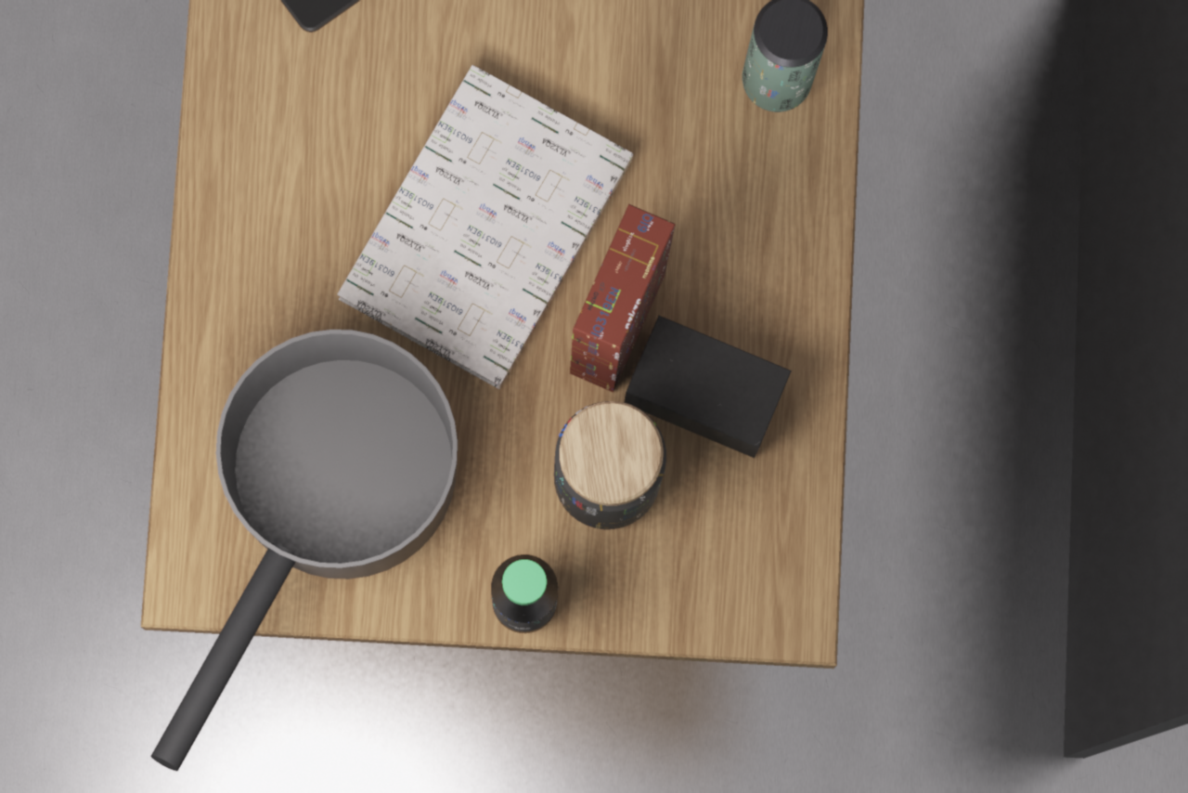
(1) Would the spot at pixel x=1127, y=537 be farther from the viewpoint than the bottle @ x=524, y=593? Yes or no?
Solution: yes
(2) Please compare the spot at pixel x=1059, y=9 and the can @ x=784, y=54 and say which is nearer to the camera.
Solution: the can @ x=784, y=54
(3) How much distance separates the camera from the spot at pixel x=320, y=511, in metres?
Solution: 2.36 m
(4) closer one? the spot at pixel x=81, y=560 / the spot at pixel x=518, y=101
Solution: the spot at pixel x=518, y=101
